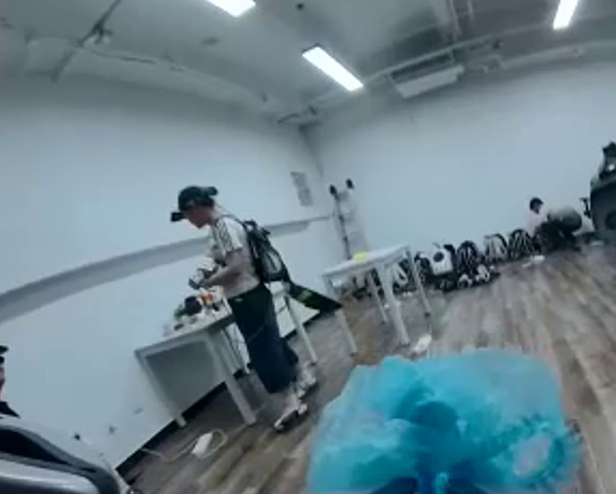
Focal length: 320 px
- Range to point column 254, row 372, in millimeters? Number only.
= 3401
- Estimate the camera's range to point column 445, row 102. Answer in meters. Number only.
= 4.662
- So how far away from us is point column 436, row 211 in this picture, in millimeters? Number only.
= 4924
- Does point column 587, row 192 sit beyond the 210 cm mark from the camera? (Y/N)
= Y
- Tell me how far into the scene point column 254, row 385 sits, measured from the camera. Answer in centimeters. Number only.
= 298.6
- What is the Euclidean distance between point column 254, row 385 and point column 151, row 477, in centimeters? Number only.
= 124.2
